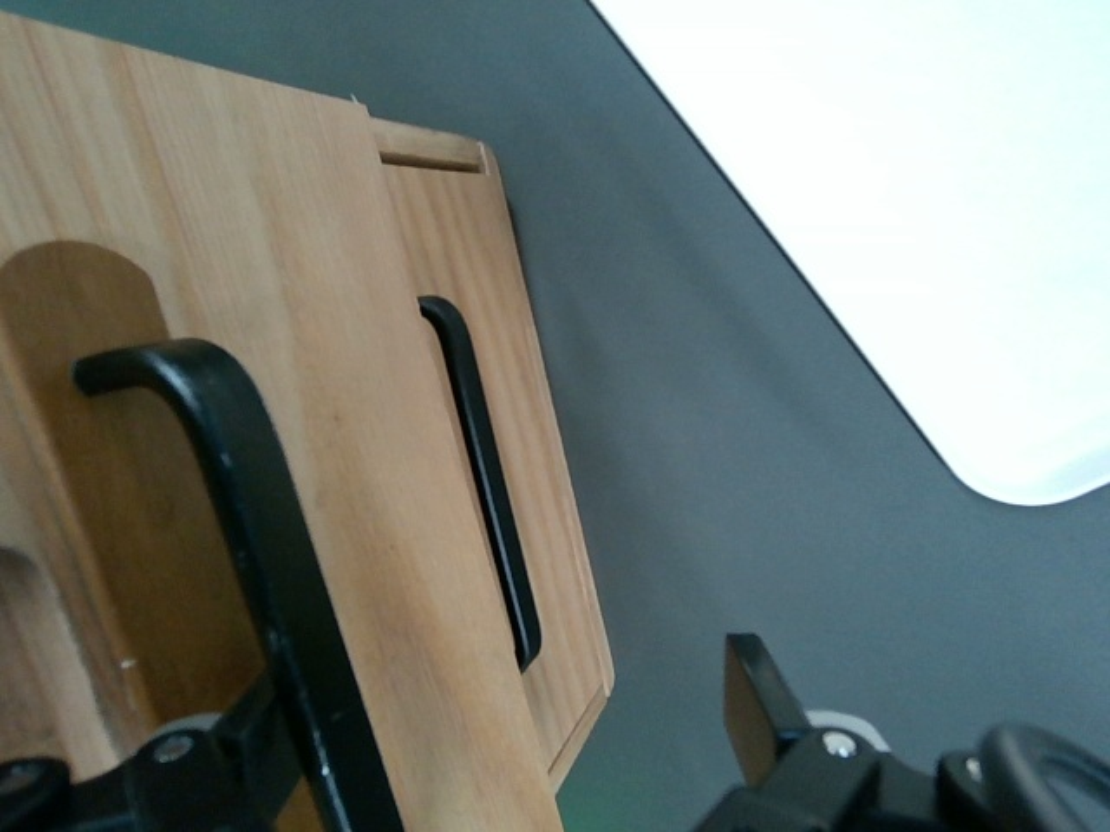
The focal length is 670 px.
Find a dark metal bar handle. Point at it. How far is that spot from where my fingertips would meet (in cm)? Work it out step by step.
Where the fingertips would meet: pixel (521, 646), depth: about 15.5 cm
Dark metal bar handle: pixel (441, 312), depth: about 26.2 cm
Ahead = object depth - fingertip depth = 26.2 - 15.5 = 10.7 cm
Right of the fingertips: about -3.8 cm
Down from the fingertips: about -9.4 cm
Distance = sqrt(ahead^2 + right^2 + down^2) = sqrt(10.7^2 + (-3.8)^2 + (-9.4)^2) = 14.7 cm
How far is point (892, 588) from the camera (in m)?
0.34
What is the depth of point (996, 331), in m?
0.29
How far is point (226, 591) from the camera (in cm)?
14.4
